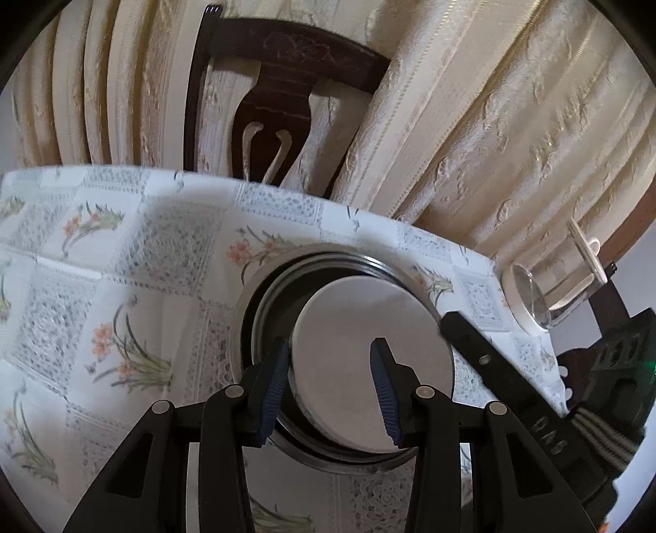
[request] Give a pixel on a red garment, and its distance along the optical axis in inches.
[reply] not found
[request] Find a printed tablecloth and give the pixel.
[reply] (122, 287)
[request] If you measured from the camera, would the point at (231, 391) or the curtain at pixel (512, 123) be closer?
[reply] the point at (231, 391)
[request] Say the depth of the point at (329, 79). Answer in inches.
[reply] 14.4 inches
[request] Is the point at (254, 367) set back farther from the camera than the point at (383, 93)? (Y/N)
[reply] N
